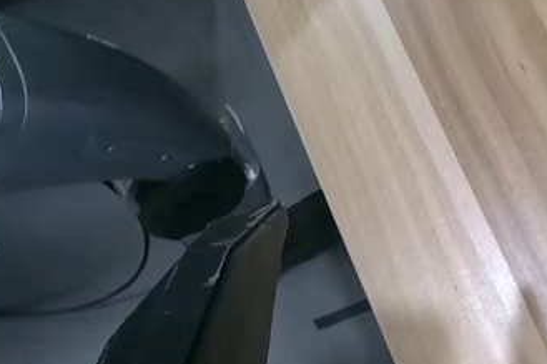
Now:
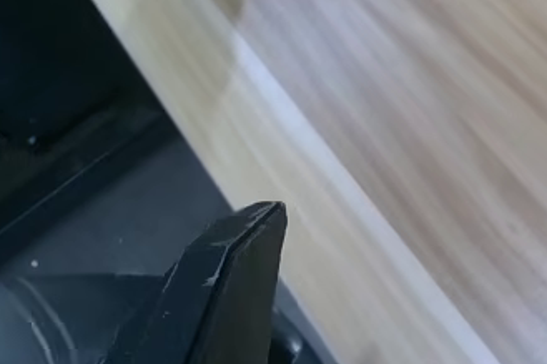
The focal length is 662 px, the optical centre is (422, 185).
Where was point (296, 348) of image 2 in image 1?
[252, 175]
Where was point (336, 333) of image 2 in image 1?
[315, 127]
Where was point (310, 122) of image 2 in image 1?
out of view
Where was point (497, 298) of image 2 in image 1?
[489, 134]
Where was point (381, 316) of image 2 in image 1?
[365, 122]
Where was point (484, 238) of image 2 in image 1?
[491, 72]
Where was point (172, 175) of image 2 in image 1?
out of view
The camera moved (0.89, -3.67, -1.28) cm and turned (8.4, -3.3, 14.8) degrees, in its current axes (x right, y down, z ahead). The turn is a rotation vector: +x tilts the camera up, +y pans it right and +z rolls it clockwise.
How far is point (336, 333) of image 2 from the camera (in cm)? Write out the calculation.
Same point in image 1: (315, 127)
Lens distortion: small
Corrected for the turn = (315, 127) rotated by (-8.4, 3.3, -14.8) degrees = (355, 247)
Parallax in y = 247 - 333 = -86 px
Pixels from centre = 247 - 185 = 62 px
Depth = (focal length × move down - pixels from centre × move ahead) / parallax = (662 × (-3.67) - 62 × (-1.28)) / (-86) = (-2429.54 - (-79.36)) / (-86) = -2350.18 / (-86) = 27.3 cm
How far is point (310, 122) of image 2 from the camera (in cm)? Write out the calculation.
Same point in image 1: out of view, so can't triangulate
Depth ≈ 31.4 cm
